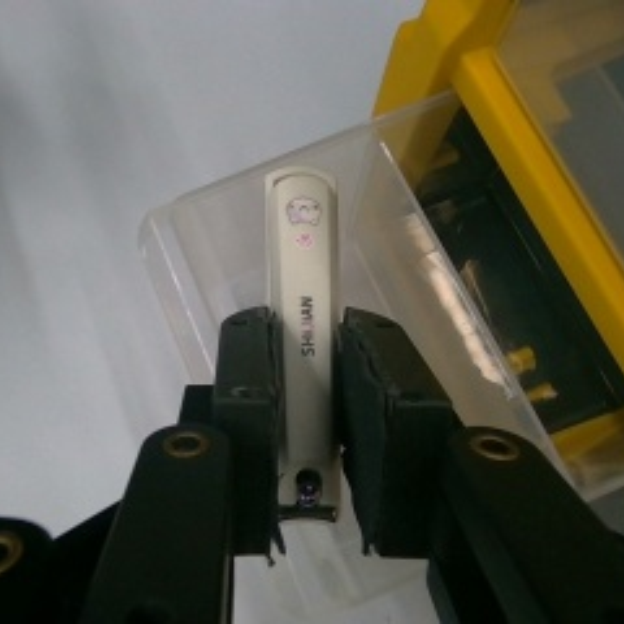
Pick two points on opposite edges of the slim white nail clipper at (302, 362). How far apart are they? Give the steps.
Actual size ≈ 5.7 cm
Edge pixels: (301, 167), (304, 515)
Size in pixels = √((304 - 301)² + (515 - 167)²) = 348 px
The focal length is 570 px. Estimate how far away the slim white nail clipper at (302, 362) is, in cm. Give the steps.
Distance from the camera = focal length × actual size / size in pixels = 570 × 5.7 / 348 = 9.3 cm
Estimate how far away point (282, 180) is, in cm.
9.6
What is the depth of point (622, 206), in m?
0.133
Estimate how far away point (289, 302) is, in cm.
9.0
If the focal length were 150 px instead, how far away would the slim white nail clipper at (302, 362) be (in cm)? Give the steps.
Distance from the camera = focal length × actual size / size in pixels = 150 × 5.7 / 348 = 2.5 cm
